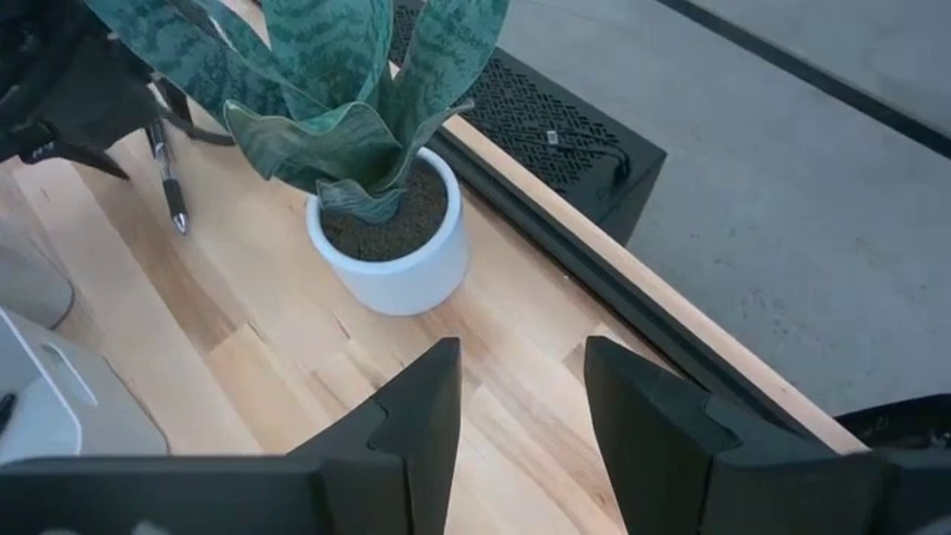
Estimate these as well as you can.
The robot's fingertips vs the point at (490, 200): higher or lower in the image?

lower

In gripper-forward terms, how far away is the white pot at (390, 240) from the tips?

183 mm

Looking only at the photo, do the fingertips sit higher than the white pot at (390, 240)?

no

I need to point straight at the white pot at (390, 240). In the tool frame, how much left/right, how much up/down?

left by 63 mm / down by 29 mm

